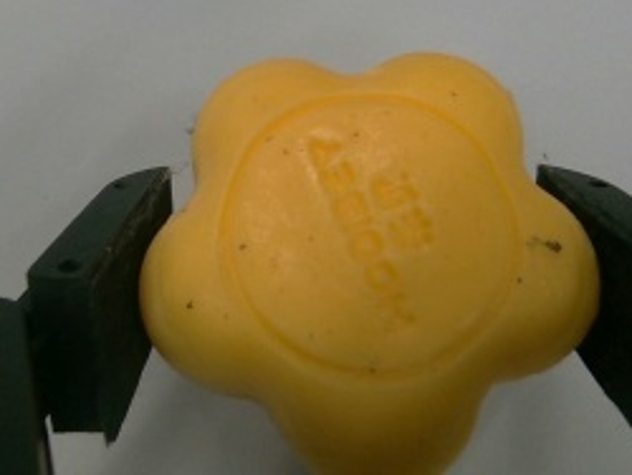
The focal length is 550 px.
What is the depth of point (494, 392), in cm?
11.5
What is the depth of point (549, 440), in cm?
11.2
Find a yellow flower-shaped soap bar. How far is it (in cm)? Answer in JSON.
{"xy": [370, 279], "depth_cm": 6.4}
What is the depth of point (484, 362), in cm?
6.5
